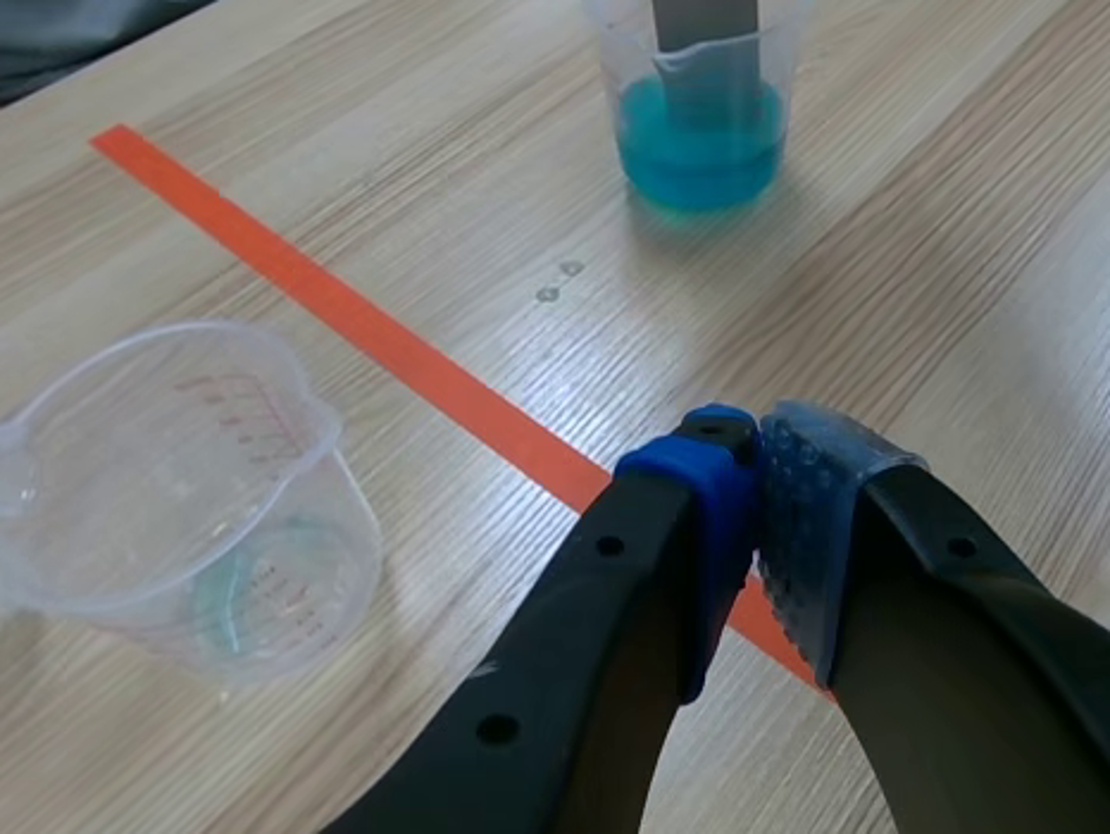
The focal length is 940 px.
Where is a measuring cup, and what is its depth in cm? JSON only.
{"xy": [170, 501], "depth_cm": 31.6}
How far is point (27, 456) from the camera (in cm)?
26.6
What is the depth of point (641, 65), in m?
0.370
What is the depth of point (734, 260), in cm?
41.5
